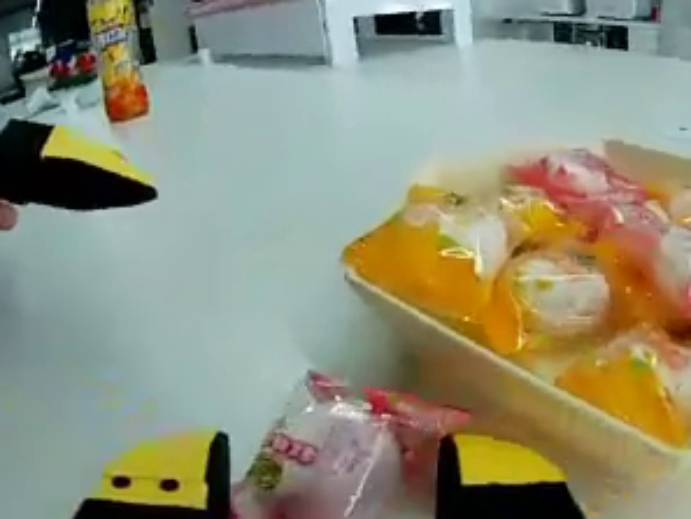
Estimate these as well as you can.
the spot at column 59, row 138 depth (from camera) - 16.2 centimeters
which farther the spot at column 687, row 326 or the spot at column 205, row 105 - the spot at column 205, row 105
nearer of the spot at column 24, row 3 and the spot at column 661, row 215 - the spot at column 661, row 215
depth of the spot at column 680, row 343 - 11.7 centimeters
